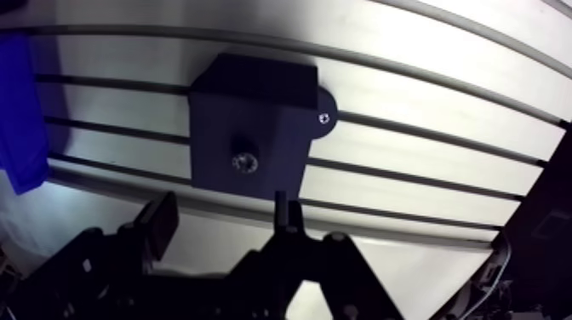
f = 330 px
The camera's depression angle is 53°.
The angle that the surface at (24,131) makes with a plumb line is 1°.
